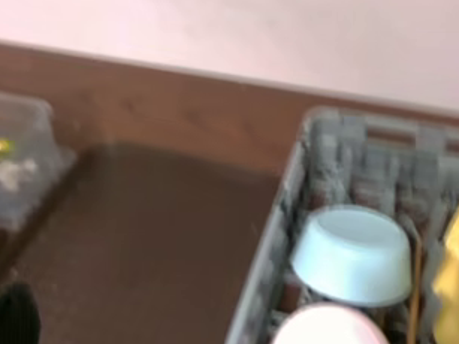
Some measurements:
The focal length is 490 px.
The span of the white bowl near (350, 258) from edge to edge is 109 millimeters.
